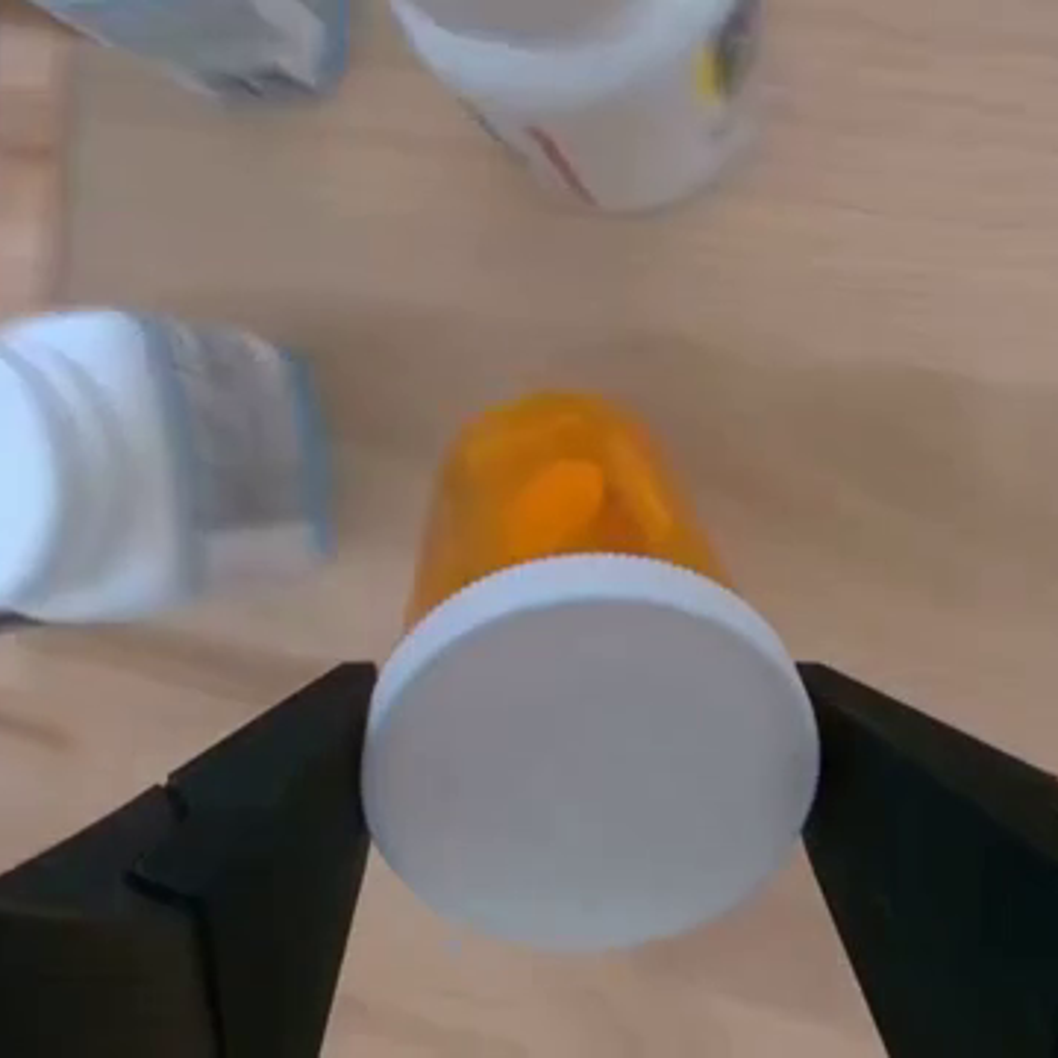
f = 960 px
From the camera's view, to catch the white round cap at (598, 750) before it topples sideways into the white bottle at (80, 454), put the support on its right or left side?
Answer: left
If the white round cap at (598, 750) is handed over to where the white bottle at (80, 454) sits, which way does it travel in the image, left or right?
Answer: left
